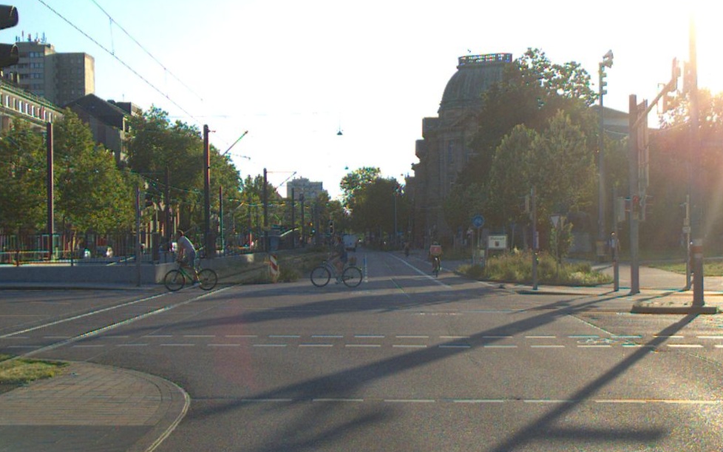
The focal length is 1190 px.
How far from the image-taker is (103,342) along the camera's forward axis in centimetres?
1928

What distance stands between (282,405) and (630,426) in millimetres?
3343

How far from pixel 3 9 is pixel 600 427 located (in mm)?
5698

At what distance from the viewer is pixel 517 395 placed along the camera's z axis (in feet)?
40.0

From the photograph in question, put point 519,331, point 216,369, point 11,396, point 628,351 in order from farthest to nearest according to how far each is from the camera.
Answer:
point 519,331, point 628,351, point 216,369, point 11,396

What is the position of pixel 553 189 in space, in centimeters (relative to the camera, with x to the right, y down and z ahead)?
(886, -164, 5484)

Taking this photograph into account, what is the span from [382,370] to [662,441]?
221 inches

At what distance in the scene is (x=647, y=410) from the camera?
36.2 feet

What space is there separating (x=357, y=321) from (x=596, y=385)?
35.4 ft

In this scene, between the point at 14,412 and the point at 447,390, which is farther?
the point at 447,390

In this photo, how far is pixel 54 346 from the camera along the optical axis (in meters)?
18.6

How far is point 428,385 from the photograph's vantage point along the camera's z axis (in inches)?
510

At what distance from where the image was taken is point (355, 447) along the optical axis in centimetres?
899

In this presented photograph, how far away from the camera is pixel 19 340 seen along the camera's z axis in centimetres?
1983

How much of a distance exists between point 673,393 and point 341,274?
1220 inches

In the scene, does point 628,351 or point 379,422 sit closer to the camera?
point 379,422

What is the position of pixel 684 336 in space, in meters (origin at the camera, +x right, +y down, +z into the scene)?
(5.30, 1.72, 19.33)

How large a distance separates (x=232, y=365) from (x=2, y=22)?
7302 millimetres

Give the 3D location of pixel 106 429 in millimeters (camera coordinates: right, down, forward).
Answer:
(-2092, 1591, 9853)

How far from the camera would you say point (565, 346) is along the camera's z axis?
17811mm

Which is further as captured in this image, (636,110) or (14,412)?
(636,110)

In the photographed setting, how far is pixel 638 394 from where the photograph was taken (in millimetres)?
12223

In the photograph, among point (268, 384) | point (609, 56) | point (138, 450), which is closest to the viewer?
point (138, 450)
